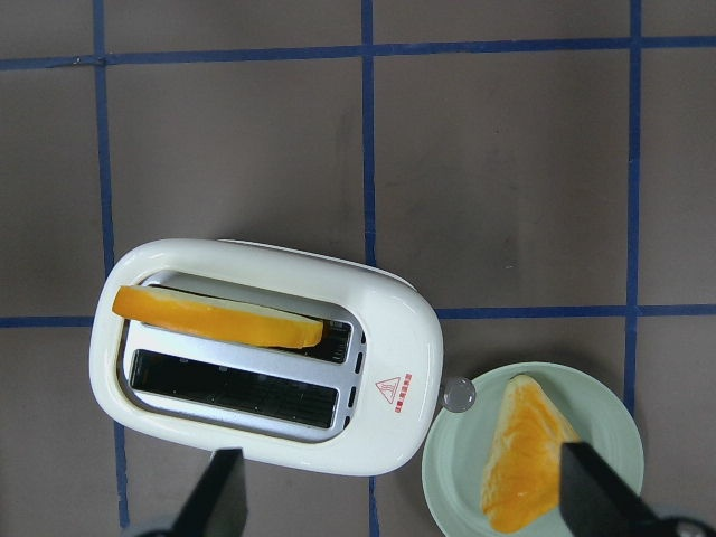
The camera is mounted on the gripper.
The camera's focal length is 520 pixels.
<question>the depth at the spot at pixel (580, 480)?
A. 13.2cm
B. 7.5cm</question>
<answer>A. 13.2cm</answer>
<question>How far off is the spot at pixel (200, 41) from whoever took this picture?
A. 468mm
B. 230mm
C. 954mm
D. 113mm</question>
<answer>A. 468mm</answer>
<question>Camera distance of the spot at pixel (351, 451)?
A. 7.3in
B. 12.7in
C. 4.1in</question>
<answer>B. 12.7in</answer>
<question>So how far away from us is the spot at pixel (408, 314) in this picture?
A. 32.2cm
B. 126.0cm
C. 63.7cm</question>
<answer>A. 32.2cm</answer>
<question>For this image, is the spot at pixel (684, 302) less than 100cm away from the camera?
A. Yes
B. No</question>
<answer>A. Yes</answer>
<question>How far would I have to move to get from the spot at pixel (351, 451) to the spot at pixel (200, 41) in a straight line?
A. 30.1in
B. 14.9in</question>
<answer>B. 14.9in</answer>
